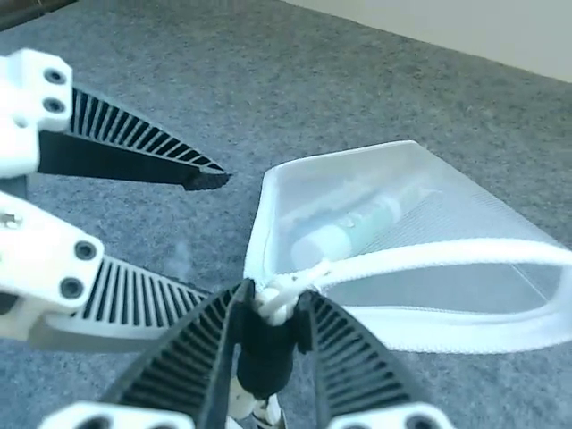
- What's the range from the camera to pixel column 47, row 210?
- Somewhere near 32.1 centimetres.
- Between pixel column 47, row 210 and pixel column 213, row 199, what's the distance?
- Close to 13.1 centimetres.
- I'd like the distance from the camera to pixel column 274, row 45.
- It's roughly 47.2 centimetres from the lens.
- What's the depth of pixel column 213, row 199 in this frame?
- I'd say 32.0 centimetres.
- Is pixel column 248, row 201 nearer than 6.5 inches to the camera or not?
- no
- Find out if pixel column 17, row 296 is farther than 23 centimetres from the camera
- no
